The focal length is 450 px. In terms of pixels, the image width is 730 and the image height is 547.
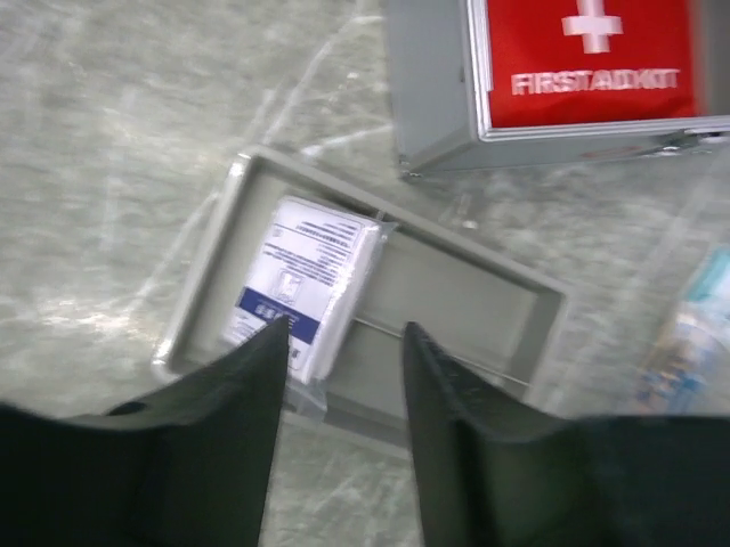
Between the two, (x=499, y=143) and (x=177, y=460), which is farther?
(x=499, y=143)

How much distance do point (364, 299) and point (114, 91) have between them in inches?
7.78

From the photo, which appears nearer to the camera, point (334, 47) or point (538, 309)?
point (334, 47)

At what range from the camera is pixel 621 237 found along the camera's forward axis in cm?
34.4

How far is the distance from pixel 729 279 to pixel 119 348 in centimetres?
46.5

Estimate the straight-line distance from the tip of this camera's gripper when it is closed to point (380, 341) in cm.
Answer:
16.2

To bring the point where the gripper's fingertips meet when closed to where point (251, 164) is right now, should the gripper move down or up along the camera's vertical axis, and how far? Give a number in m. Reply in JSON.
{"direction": "up", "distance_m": 0.082}

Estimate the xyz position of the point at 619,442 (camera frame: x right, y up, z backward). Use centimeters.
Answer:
(1.9, -1.2, -3.2)

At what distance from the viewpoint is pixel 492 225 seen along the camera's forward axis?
1.049 feet

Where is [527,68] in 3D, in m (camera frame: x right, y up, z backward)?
(0.103, 0.130, -0.277)

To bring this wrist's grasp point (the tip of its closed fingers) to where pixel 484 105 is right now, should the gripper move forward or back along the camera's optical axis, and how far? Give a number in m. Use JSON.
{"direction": "forward", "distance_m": 0.039}

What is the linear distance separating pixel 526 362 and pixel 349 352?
0.125 metres

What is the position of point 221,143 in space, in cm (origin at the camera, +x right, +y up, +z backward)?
(-8.8, 8.3, -27.6)

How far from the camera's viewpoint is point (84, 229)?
26.3cm

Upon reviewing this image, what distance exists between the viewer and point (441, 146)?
0.228 meters

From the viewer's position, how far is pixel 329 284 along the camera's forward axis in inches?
10.11

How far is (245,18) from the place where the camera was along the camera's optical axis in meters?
0.273

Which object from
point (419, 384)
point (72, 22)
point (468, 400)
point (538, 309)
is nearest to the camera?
point (468, 400)

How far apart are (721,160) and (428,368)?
0.397 meters

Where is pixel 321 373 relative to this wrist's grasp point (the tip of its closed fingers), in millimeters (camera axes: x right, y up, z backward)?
(-18, -37, -103)

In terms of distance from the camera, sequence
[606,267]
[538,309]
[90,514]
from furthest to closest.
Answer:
[606,267] > [538,309] > [90,514]

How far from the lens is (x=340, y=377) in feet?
0.996

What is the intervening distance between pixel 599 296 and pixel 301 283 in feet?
0.772

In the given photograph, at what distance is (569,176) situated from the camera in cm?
33.0

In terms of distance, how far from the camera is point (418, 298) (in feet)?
1.022

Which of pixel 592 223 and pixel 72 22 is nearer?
pixel 72 22

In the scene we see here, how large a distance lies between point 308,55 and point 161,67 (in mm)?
89
